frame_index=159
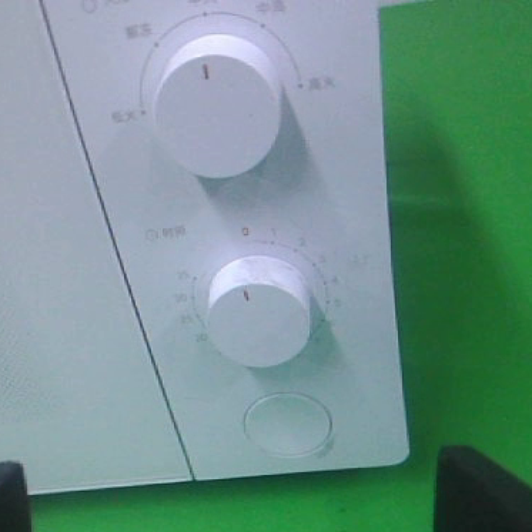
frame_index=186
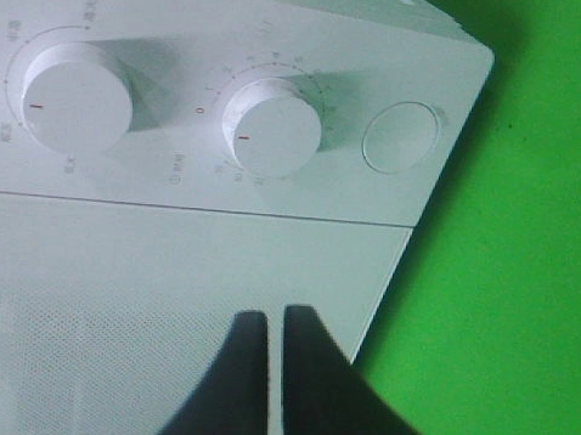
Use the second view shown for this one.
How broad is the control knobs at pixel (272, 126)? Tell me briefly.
I'd put it at 35 mm.
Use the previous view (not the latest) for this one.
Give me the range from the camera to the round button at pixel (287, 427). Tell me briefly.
Somewhere near 289 mm.
